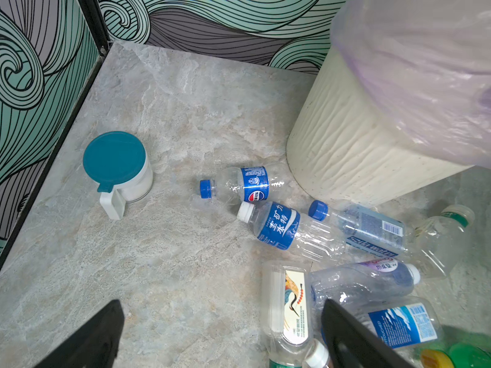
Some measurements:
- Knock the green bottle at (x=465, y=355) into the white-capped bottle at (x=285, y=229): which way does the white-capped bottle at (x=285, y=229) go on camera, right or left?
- left
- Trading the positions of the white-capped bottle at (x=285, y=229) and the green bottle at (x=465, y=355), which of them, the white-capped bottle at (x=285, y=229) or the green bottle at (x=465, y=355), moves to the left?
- the green bottle
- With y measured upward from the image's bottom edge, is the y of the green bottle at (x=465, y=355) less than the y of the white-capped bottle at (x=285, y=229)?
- yes
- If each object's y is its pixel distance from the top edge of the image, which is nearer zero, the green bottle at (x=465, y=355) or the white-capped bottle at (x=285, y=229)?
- the white-capped bottle
